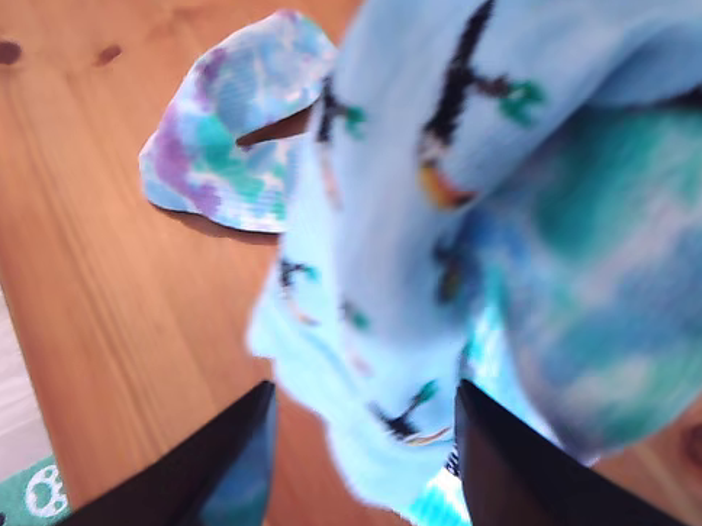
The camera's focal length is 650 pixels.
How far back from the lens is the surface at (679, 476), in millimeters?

approx. 324 mm

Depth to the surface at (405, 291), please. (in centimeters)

approx. 11.5 cm

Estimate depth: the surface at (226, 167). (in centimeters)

approx. 41.4 cm

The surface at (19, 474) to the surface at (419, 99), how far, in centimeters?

approx. 114.6 cm

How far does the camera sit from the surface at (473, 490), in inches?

approx. 4.6 in

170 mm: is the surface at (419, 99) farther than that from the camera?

nope

